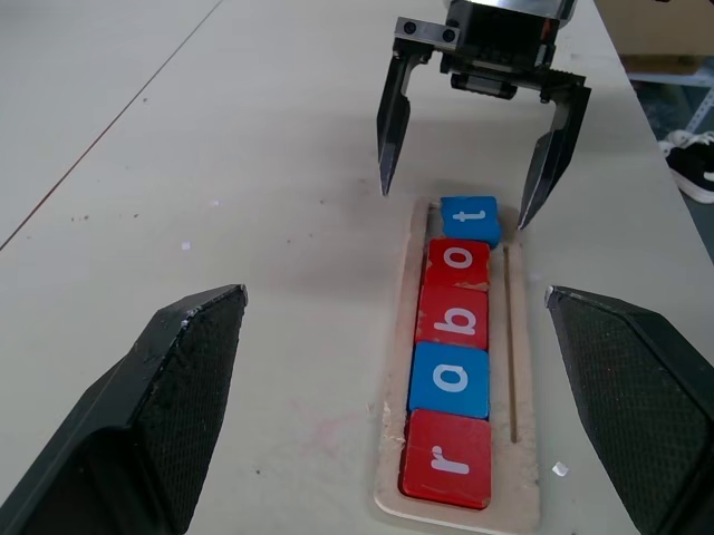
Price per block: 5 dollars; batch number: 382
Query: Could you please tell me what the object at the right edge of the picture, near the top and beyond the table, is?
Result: It is a black and white shoe.
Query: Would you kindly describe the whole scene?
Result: A pale tabletop is seen from above, with a narrow tray holding a row of red and blue blocks marked with white letters. A black two-fingered gripper reaches in from the top, and dark gripper fingers frame the lower left and right. The floor is partly visible beyond the table at the upper right.
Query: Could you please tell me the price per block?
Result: The price per block is 5 dollars.
Query: Depth-wise, the spot at (501,427) or the spot at (341,310): which comes first?
Result: spot at (501,427)
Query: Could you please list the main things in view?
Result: Letter blocks, a tray, robot grippers, a table, a shoe
Query: How far does the camera sit from the long pale-wood tray near (526,447) in cm? Roughly is fine.
Result: 17
Query: Work out how far the letter blocks near (452,367) is from the camera's viewpoint. Use cm. Roughly is fine.
Result: 18
Query: what is distance of the spot at (151,127) to the camera
Use cm. Roughly is fine.
Result: 30
